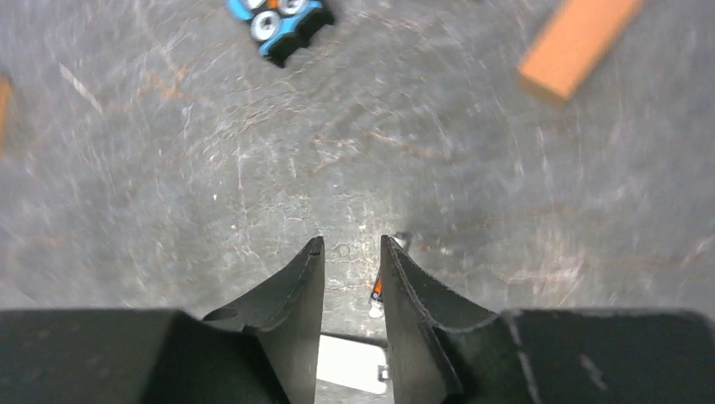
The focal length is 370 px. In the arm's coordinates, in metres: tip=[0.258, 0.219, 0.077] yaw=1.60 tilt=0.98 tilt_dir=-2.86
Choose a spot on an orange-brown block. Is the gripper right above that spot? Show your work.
Orange-brown block: pixel (587, 23)
Going straight down, the gripper lands at: (391, 237)
Offset right in the image ≈ 0.095 m
Offset up in the image ≈ 0.094 m
Image right, in the arm's axes = (cos(yaw), sin(yaw)) = (cos(1.60), sin(1.60)) = (-0.029, 1.000)
Image up, in the arm's axes = (-sin(yaw), cos(yaw)) = (-1.000, -0.029)
Move = offset right · image right + offset up · image up = 0.095 · (-0.029, 1.000) + 0.094 · (-1.000, -0.029) = (-0.097, 0.092) m
Goal = tip + move = (0.258, 0.219) + (-0.097, 0.092) = (0.161, 0.311) m
Length of the move = √((-0.097)² + 0.092²) = 0.134 m
Lined up (within 0.02 m)? 0.134 ≥ 0.02, so no
